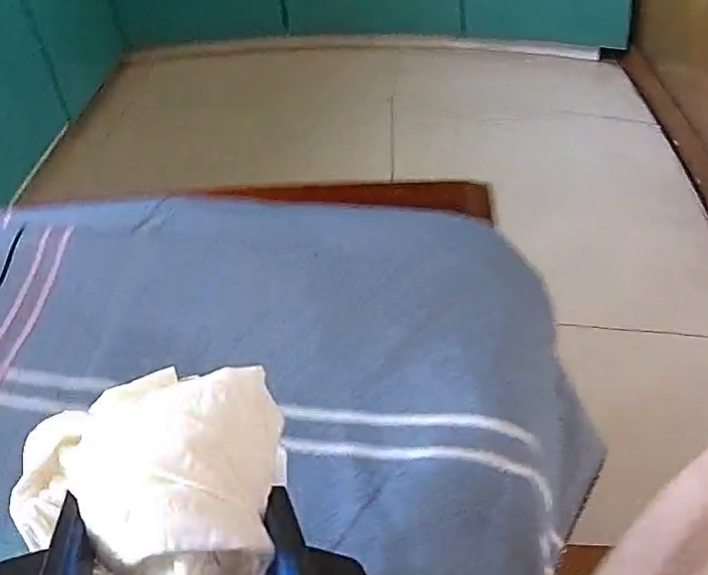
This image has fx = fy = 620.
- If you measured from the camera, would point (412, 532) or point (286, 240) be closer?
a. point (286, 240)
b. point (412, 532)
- b
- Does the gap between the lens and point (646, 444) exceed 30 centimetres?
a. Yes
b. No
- a
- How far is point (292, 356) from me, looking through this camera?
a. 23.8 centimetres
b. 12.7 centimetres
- a
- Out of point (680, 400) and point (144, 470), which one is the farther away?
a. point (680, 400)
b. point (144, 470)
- a
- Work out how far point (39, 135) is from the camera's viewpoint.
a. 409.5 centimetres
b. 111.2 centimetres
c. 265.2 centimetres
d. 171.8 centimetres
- b
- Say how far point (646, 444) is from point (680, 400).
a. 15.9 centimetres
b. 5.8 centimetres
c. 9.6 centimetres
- c
